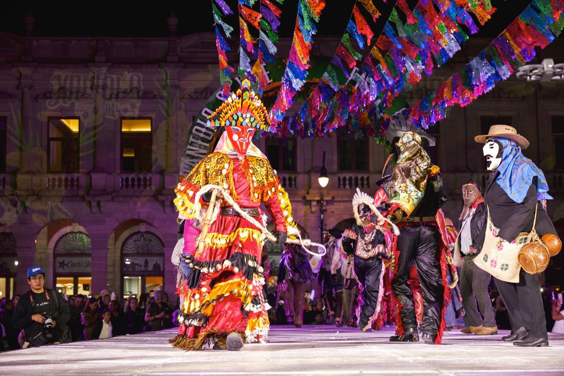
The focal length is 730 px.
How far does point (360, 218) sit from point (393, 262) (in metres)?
0.55

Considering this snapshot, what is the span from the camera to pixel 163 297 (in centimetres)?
1683

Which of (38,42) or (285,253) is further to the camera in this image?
(38,42)

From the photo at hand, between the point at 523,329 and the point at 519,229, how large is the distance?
46.8 inches

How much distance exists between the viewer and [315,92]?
12930 millimetres

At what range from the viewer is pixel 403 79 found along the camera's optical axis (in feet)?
38.3

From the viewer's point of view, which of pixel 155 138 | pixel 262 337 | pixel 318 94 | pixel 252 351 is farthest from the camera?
pixel 155 138

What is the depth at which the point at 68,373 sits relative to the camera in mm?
4320

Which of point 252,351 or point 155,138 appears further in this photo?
point 155,138

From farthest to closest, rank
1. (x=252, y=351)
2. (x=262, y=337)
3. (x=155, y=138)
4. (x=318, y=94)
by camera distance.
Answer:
(x=155, y=138) → (x=318, y=94) → (x=262, y=337) → (x=252, y=351)

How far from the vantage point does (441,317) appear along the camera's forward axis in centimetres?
711

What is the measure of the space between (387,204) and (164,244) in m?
22.1

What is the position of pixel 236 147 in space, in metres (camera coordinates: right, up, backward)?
(-0.43, 0.39, -7.04)

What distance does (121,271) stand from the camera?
2911 centimetres

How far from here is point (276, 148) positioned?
2930cm

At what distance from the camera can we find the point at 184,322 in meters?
6.67

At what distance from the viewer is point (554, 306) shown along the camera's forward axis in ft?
41.2

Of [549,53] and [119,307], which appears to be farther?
[549,53]

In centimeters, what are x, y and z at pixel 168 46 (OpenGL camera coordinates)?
(-449, 563, -2903)

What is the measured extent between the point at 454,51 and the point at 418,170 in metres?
3.68

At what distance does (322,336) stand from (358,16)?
4.37 metres

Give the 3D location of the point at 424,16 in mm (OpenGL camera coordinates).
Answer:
(1914, 2289, -9789)

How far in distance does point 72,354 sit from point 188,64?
23889mm
